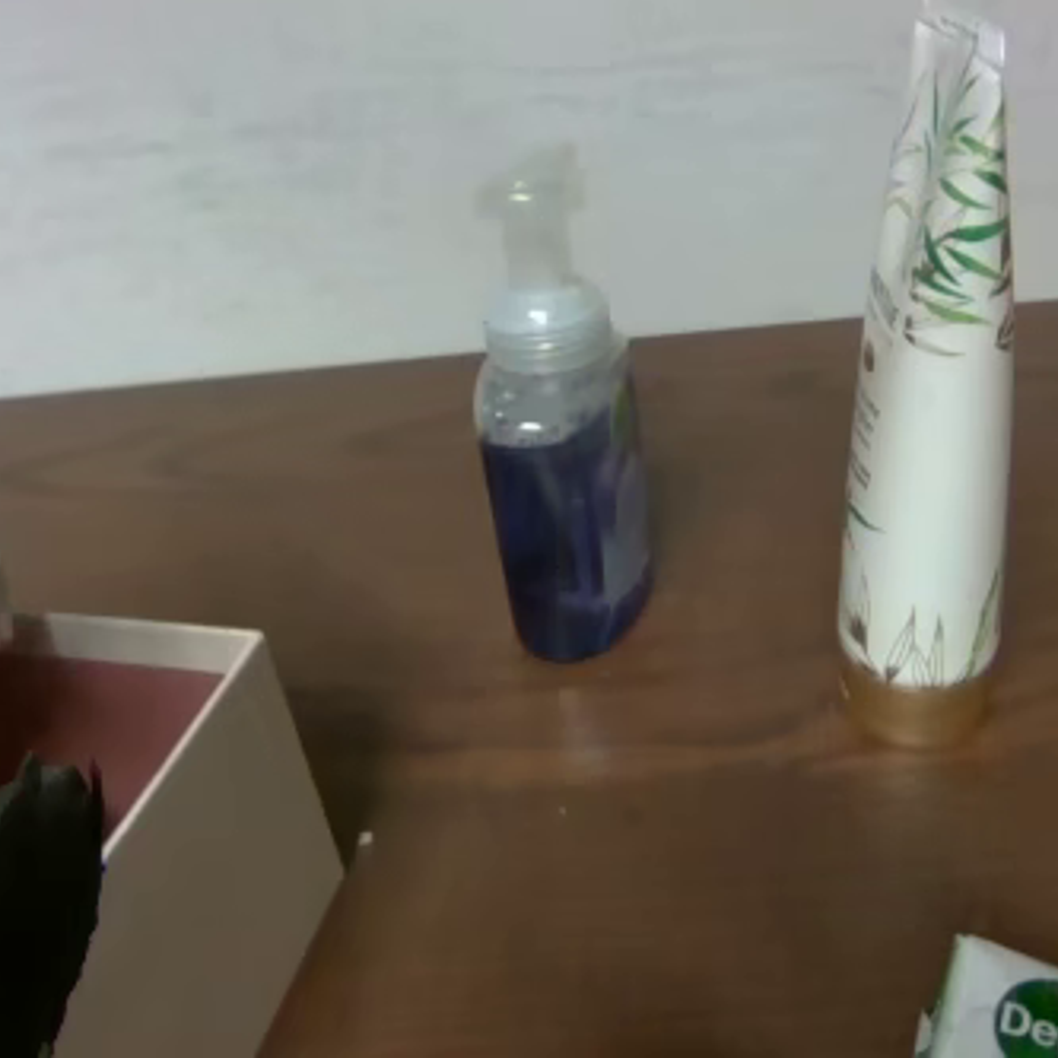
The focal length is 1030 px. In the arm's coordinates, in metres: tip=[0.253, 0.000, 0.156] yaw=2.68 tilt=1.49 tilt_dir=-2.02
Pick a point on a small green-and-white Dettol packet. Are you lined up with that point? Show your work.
Small green-and-white Dettol packet: at (1024, 1008)
Where the gripper would land if lowered straight down: below the image
Error right in the image ~ 0.069 m
Error up in the image ~ 0.069 m
Image right, in the arm's axes = (cos(yaw), sin(yaw)) = (cos(2.68), sin(2.68)) = (-0.895, 0.445)
Image up, in the arm's axes = (-sin(yaw), cos(yaw)) = (-0.445, -0.895)
Move = error right * image right + error up * image up = 0.069 * (-0.895, 0.445) + 0.069 * (-0.445, -0.895) = (-0.092, -0.031) m
New position = tip + move = (0.253, 0.000) + (-0.092, -0.031) = (0.161, -0.031) m
Length of the move = sqrt((-0.092)**2 + (-0.031)**2) = 0.097 m
Lined up (within 0.02 m)? 0.097 >= 0.02, so no
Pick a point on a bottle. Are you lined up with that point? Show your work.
Bottle: at (557, 408)
Where the gripper would land if lowered straight down: below the image
Error right in the image ~ -0.024 m
Error up in the image ~ 0.230 m
Image right, in the arm's axes = (cos(yaw), sin(yaw)) = (cos(2.68), sin(2.68)) = (-0.895, 0.445)
Image up, in the arm's axes = (-sin(yaw), cos(yaw)) = (-0.445, -0.895)
Move = error right * image right + error up * image up = -0.024 * (-0.895, 0.445) + 0.230 * (-0.445, -0.895) = (-0.081, -0.217) m
New position = tip + move = (0.253, 0.000) + (-0.081, -0.217) = (0.172, -0.217) m
Length of the move = sqrt((-0.081)**2 + (-0.217)**2) = 0.232 m
Lined up (within 0.02 m)? 0.232 >= 0.02, so no
